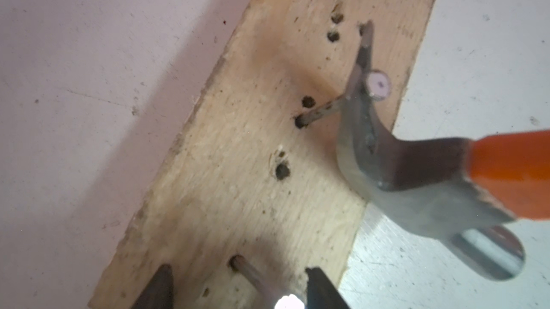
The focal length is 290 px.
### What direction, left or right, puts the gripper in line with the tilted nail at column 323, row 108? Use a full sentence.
With respect to the fingers, the tilted nail at column 323, row 108 is located on the right.

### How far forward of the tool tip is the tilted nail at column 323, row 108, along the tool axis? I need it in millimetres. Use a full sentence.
In the pointing direction, the distance still to close between the jaws and the tilted nail at column 323, row 108 is 41 mm.

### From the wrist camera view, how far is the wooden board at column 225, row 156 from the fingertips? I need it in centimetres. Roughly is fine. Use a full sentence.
Measured from the fingertips, the wooden board at column 225, row 156 is 4 cm away.

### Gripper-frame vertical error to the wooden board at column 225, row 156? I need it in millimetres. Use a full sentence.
In the end effector's frame, the vertical correction needed to align with the wooden board at column 225, row 156 is 27 mm up.

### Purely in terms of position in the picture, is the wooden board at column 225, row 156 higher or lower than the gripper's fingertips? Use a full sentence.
The wooden board at column 225, row 156 is higher in the picture.

